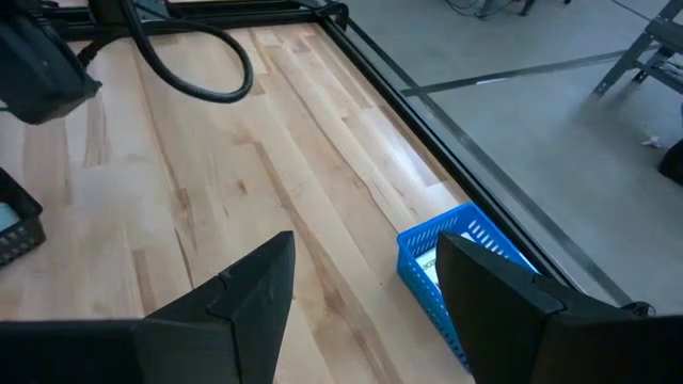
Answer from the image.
Prompt: 320 mm forward along the gripper axis — would that still leave it short of the small black slotted basket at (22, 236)?
Options: No | Yes
Response: No

Prompt: left or right of the jaws: the small black slotted basket
Options: left | right
Response: left

